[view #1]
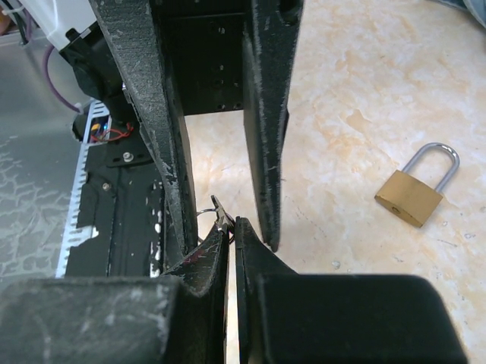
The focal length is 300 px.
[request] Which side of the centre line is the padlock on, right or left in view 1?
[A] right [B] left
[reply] [A] right
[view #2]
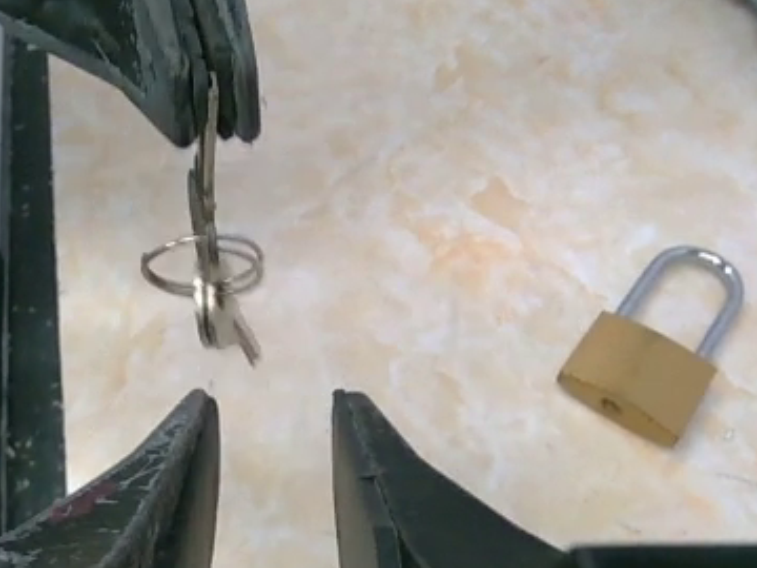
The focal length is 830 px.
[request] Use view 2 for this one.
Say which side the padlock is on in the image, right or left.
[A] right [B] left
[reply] [A] right
